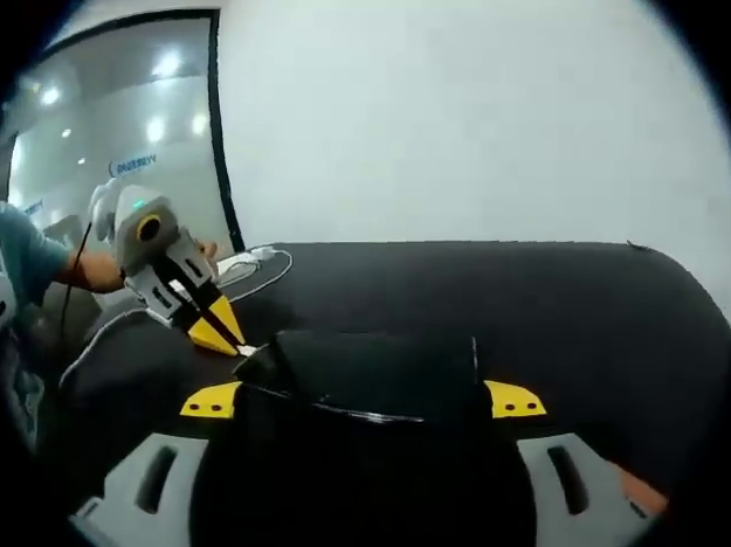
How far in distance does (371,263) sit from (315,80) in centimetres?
50.6

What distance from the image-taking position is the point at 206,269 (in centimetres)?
20.5

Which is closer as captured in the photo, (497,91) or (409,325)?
(409,325)

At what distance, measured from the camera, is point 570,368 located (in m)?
0.100

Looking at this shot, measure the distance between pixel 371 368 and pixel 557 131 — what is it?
0.411 m

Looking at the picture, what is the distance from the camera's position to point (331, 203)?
0.616 m

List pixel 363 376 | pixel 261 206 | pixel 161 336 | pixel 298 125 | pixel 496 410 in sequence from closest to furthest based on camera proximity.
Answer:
pixel 496 410, pixel 363 376, pixel 161 336, pixel 298 125, pixel 261 206

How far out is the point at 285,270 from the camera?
17.62 inches

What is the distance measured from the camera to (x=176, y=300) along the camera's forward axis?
17.2cm

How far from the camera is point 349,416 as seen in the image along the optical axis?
86 mm

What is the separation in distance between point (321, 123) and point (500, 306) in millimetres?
576

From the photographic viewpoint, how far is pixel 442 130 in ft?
1.210

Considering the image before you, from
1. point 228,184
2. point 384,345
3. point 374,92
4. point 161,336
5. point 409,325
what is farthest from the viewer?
point 228,184

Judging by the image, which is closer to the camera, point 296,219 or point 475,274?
point 475,274

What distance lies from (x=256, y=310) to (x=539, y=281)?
325 millimetres

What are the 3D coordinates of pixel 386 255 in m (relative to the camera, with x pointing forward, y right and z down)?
(0.419, 0.036, -0.031)

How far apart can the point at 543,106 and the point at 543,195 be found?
0.485 ft

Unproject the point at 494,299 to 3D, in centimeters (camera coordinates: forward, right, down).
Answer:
(20.2, 11.6, 2.4)

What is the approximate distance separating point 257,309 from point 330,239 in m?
0.406

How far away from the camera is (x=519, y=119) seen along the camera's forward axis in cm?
27.6

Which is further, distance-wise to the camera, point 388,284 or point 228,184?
point 228,184

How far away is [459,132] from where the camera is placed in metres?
0.352

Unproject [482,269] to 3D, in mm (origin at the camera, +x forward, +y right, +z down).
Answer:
(276, 141, -5)
